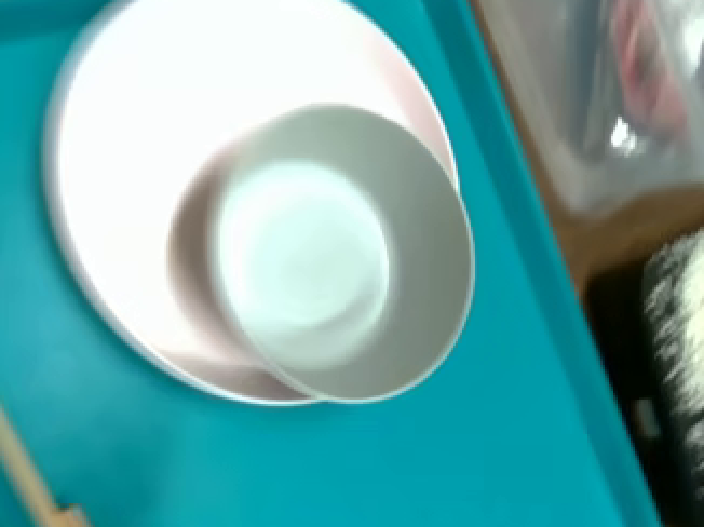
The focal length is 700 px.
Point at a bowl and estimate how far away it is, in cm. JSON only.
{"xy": [337, 223], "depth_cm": 32.7}
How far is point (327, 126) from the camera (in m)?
0.295
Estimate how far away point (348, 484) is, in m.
0.333
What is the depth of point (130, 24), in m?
0.275
